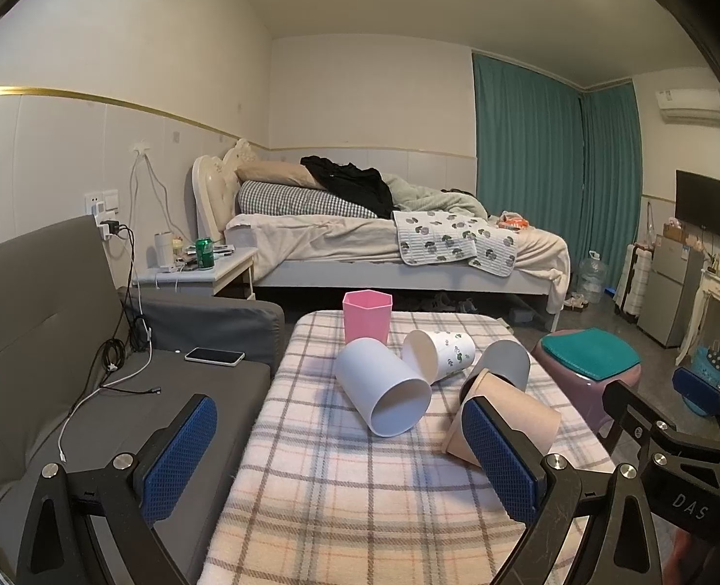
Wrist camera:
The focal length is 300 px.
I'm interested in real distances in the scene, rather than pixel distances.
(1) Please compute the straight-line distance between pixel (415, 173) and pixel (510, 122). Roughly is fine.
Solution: around 52 inches
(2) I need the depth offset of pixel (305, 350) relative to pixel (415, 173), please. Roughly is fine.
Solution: around -92 inches
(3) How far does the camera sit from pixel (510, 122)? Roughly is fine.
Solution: around 102 inches
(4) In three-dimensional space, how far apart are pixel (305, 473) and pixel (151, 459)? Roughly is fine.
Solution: around 8 inches
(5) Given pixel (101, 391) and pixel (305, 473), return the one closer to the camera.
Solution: pixel (305, 473)
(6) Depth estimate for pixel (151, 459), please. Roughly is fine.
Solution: around 2 inches
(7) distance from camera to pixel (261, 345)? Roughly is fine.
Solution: around 30 inches
